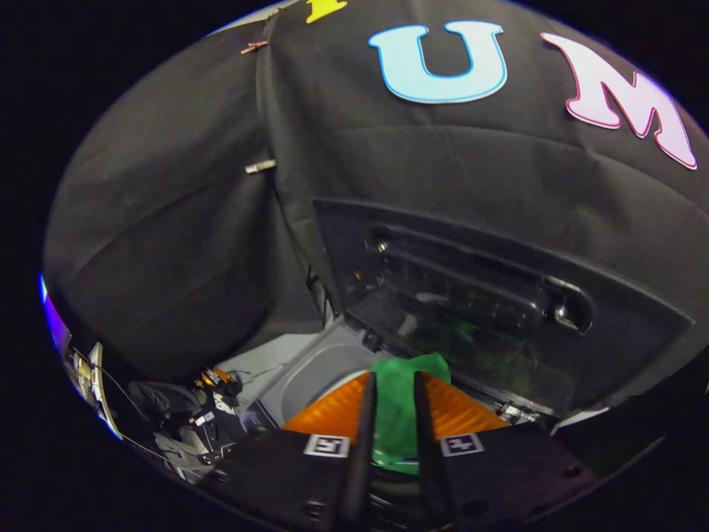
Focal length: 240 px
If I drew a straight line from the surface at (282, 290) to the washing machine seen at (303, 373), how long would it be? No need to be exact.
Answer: The real-world distance between the surface at (282, 290) and the washing machine seen at (303, 373) is approximately 817 mm.
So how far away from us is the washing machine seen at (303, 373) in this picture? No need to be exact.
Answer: The camera depth at the washing machine seen at (303, 373) is 312 mm.
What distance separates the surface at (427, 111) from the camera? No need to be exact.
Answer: The camera is separated from the surface at (427, 111) by 403 mm.
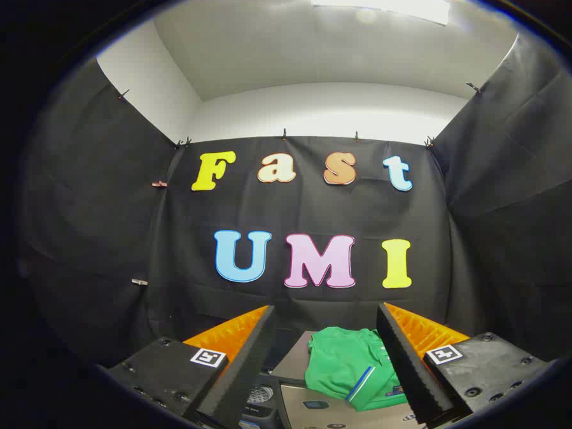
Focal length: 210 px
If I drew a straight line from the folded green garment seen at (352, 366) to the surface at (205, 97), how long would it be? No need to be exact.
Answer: The real-world distance between the folded green garment seen at (352, 366) and the surface at (205, 97) is approximately 3051 mm.
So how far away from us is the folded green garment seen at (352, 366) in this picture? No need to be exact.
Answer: The camera depth at the folded green garment seen at (352, 366) is 282 mm.
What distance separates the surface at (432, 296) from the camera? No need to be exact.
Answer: The camera is separated from the surface at (432, 296) by 809 mm.
